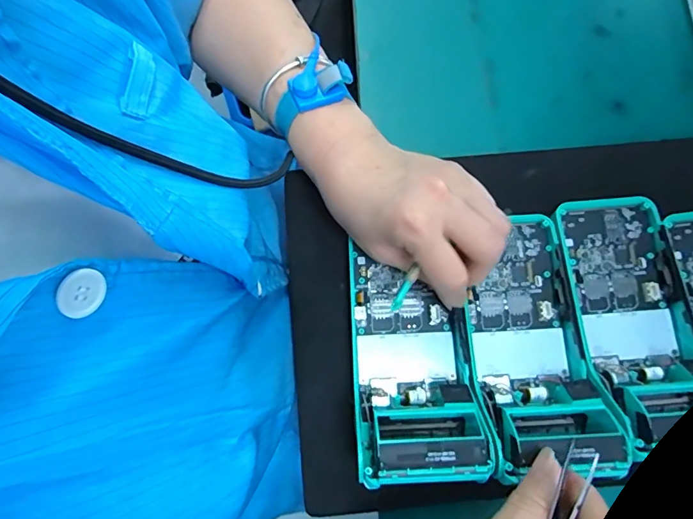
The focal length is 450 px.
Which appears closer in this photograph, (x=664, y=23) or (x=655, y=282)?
(x=655, y=282)

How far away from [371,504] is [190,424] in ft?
0.49

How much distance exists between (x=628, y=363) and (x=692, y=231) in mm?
110

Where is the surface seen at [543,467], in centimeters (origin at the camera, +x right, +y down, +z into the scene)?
(10.3, 10.9, 23.3)

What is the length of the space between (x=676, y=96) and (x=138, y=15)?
0.42 m

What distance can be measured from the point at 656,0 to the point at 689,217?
0.712 feet

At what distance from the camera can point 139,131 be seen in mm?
216

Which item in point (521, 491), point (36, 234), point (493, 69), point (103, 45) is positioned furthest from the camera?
point (493, 69)

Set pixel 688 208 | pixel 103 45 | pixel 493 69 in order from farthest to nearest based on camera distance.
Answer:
pixel 493 69
pixel 688 208
pixel 103 45

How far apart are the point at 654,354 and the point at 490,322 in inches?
4.58

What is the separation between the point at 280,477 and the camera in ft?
1.43

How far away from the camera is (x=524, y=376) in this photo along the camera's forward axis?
31.2cm

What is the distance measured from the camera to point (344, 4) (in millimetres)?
480

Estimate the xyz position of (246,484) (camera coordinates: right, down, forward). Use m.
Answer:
(-0.057, 0.129, 0.256)

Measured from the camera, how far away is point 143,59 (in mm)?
218

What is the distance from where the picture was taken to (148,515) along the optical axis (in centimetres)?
19.2

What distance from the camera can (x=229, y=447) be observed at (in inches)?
9.67

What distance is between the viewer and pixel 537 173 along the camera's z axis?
1.166ft

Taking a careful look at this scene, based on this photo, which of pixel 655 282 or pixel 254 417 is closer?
pixel 254 417

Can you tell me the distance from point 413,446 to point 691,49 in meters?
0.42

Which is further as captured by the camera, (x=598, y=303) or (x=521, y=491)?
(x=598, y=303)

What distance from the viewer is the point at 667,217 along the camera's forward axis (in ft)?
1.07

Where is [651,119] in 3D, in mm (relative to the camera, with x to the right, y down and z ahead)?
(256, -118, 375)
